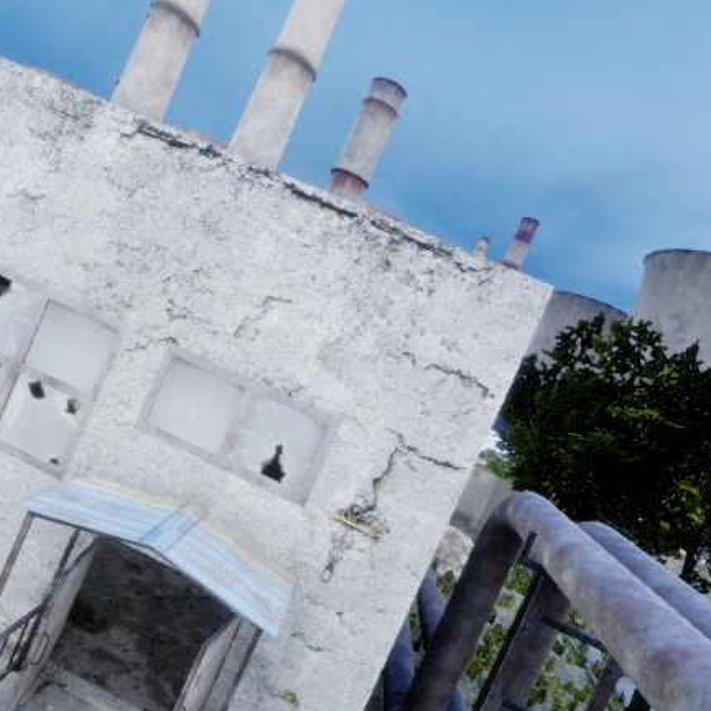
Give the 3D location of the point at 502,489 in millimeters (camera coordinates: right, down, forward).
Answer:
(6859, 6277, 25130)

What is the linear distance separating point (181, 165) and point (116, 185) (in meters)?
1.01

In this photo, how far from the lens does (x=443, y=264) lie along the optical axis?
7.20m

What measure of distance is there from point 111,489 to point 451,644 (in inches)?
207

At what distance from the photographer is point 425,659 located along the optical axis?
7.85 metres

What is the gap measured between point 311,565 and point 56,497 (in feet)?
11.2

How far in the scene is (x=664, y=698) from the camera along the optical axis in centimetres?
331

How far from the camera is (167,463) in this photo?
738 cm

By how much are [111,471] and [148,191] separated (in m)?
4.05

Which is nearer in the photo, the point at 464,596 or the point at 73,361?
the point at 464,596

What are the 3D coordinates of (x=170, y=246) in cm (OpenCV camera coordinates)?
(-265, -156, 737)

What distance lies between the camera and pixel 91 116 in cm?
743

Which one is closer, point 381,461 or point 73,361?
point 381,461

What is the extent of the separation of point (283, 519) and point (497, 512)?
3011mm

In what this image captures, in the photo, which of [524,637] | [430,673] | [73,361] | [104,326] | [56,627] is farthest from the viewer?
[104,326]

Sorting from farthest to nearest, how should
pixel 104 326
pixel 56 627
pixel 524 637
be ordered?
pixel 104 326 > pixel 56 627 > pixel 524 637

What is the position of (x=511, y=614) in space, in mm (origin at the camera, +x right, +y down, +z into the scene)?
(5230, 8767, 18216)

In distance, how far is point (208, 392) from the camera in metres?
15.8

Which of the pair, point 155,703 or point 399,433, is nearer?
point 399,433

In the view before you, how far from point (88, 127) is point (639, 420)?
1175 cm

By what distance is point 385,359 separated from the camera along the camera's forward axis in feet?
23.7

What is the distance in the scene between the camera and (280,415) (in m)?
25.6

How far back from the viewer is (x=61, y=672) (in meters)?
7.59
